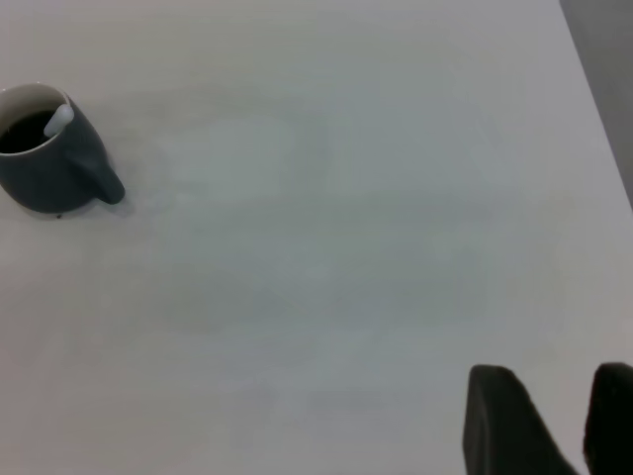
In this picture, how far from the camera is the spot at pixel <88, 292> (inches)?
The depth is 20.2 inches.
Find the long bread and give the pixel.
This photo doesn't show any long bread.
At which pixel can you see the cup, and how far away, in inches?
<48, 168>, 19.7 inches
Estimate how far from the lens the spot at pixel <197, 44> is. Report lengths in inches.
It's about 25.7 inches away.
